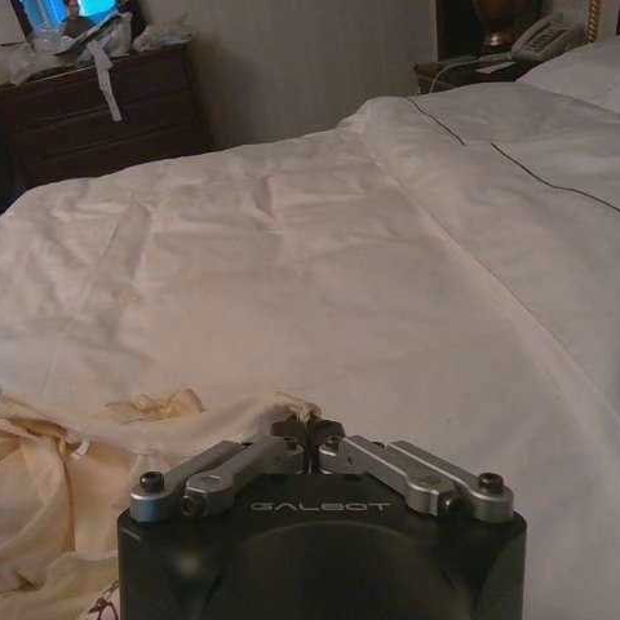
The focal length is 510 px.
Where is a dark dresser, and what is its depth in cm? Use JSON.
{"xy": [61, 134], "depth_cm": 291.2}
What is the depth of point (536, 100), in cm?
122.7
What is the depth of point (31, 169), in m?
2.996
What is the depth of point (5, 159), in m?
3.245
